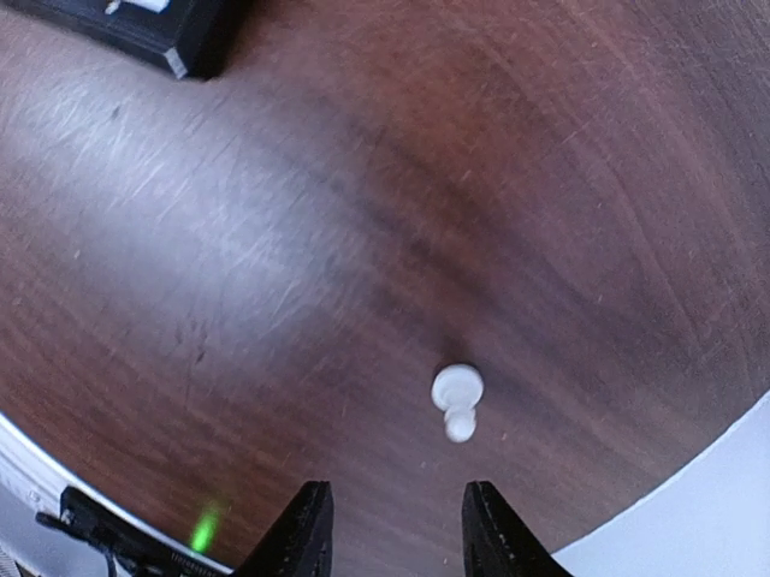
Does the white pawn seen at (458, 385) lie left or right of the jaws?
Right, I think.

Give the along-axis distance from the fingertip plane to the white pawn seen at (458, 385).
Approximately 3.9 cm.

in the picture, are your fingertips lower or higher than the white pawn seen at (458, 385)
In the picture, the fingertips appear lower than the white pawn seen at (458, 385).

